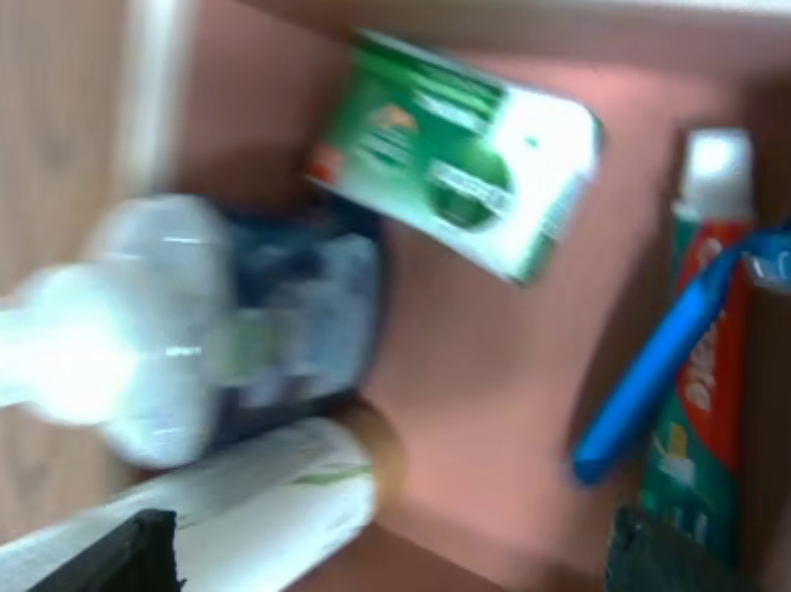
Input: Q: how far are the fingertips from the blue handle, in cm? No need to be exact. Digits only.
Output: 14
